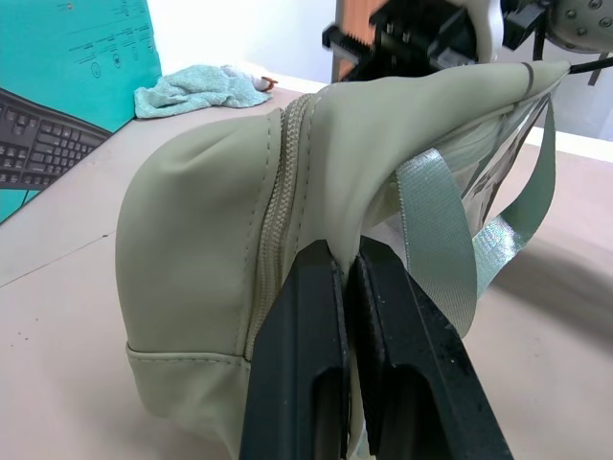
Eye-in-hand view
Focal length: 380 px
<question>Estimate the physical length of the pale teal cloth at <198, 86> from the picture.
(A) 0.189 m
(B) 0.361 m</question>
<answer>(A) 0.189 m</answer>
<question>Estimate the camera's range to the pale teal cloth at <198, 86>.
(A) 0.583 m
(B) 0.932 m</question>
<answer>(A) 0.583 m</answer>
